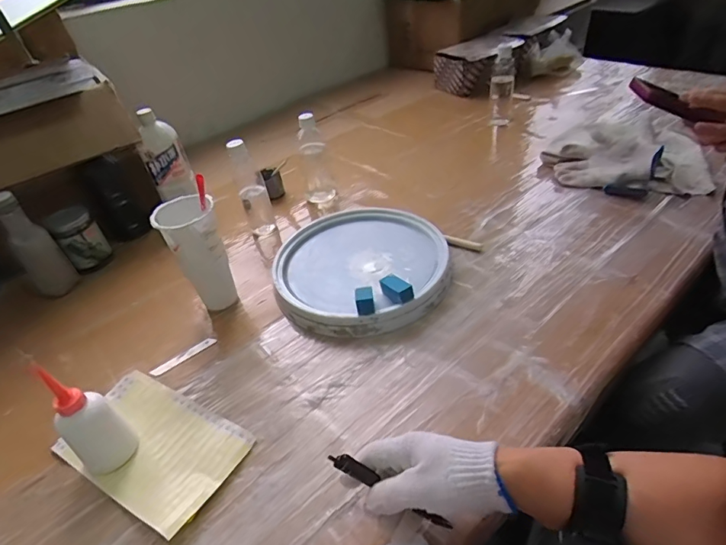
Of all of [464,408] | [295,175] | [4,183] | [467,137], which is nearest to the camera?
[464,408]

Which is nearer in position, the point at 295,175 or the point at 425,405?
the point at 425,405

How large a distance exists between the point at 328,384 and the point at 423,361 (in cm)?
13.4

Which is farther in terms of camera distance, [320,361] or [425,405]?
[320,361]

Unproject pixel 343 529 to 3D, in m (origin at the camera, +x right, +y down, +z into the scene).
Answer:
(-0.020, 0.262, 0.457)

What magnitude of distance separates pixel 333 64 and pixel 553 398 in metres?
1.69

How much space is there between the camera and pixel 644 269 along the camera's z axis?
723mm

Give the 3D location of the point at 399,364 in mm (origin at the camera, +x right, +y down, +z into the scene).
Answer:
(50, 127, 617)

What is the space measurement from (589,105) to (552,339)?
1.22 metres

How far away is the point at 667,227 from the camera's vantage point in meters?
0.82

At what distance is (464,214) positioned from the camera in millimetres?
892

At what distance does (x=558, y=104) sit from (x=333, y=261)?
1210mm

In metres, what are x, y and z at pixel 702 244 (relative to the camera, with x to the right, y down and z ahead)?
(0.587, -0.048, 0.771)

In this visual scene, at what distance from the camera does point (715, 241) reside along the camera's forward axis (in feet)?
2.53

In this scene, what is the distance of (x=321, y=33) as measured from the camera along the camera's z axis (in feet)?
5.79

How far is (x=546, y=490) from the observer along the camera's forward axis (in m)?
0.36

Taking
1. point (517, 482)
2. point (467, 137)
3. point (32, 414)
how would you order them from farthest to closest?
point (467, 137), point (32, 414), point (517, 482)

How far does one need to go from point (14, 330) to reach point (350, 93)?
1565 millimetres

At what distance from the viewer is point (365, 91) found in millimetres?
1932

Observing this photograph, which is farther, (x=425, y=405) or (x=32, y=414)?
(x=32, y=414)

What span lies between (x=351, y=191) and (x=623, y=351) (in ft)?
2.10

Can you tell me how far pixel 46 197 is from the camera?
858mm

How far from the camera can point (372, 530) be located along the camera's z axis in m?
0.45
